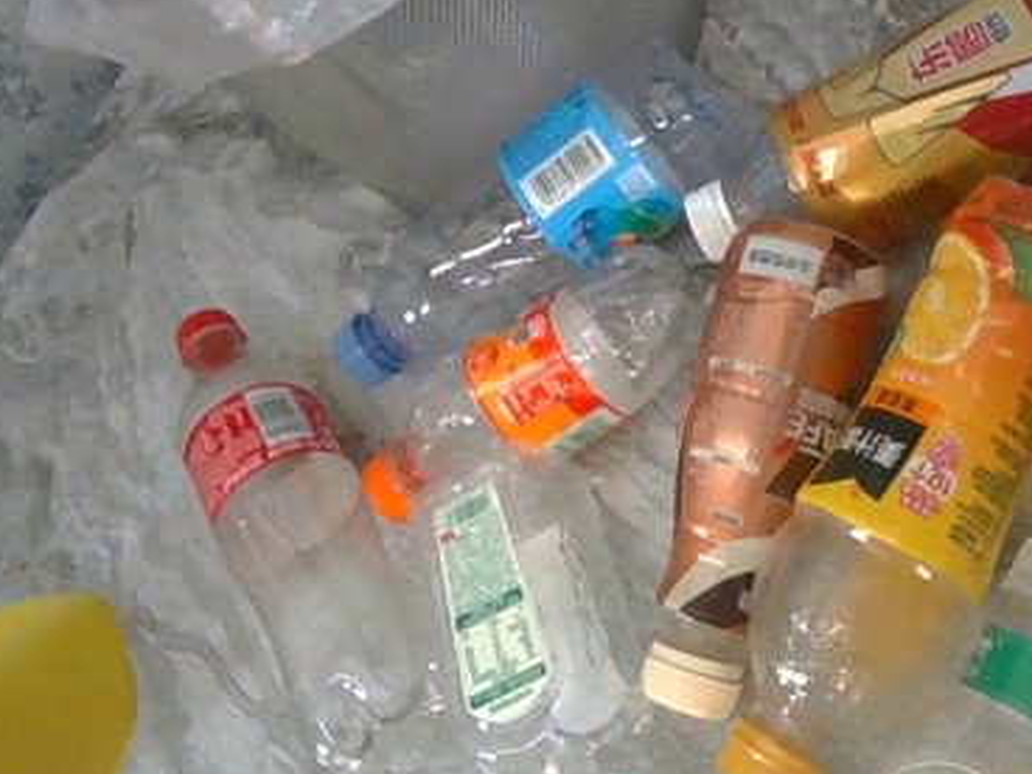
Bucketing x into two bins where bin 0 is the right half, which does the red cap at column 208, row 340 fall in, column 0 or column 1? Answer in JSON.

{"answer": "column 1"}

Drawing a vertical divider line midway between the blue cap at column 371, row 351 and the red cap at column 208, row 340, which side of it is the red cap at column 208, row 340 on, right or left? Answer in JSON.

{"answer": "left"}

